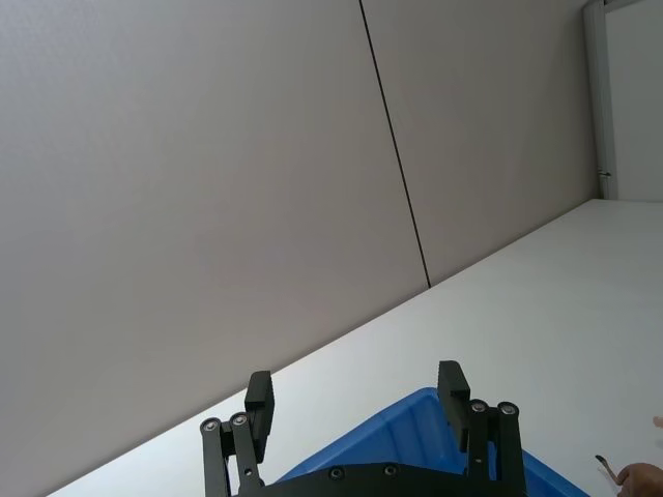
Pixel column 272, row 60 is how far from the camera?
(a) 51.0 cm
(b) 71.5 cm
a
In this picture, how far from the camera is pixel column 554, row 144?
(a) 40.7 cm
(b) 260.3 cm
(c) 75.5 cm
(d) 140.2 cm
c
Checking: how far is pixel column 550, row 411 from my camera right now?
(a) 55.6 cm
(b) 37.1 cm
b
For the log: distance between pixel column 382, row 454 and pixel column 554, row 144?
(a) 67.0 cm
(b) 42.5 cm
a
In this picture, how far from the camera is pixel column 382, row 454?
(a) 17.0 cm
(b) 32.4 cm
b
